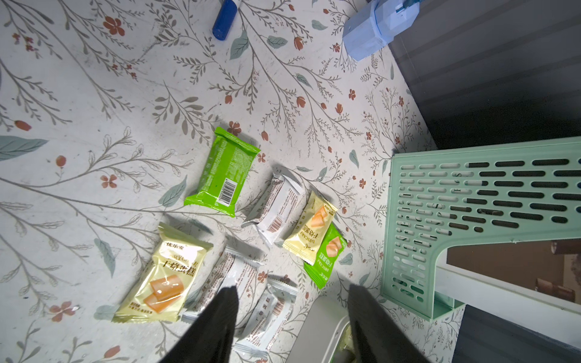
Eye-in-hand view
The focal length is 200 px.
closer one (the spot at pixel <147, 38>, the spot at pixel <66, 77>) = spot at pixel <66, 77>
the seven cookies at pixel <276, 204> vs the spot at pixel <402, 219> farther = spot at pixel <402, 219>
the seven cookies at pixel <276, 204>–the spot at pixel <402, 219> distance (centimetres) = 26.2
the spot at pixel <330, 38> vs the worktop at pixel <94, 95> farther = spot at pixel <330, 38>
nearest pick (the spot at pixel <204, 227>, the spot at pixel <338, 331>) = spot at pixel <204, 227>
